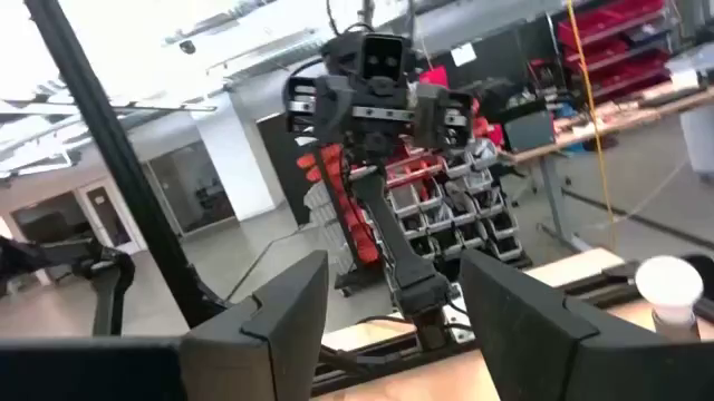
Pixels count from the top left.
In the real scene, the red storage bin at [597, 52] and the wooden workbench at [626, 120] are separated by 2842 mm, point to point.
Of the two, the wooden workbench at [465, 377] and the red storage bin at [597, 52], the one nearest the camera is the wooden workbench.
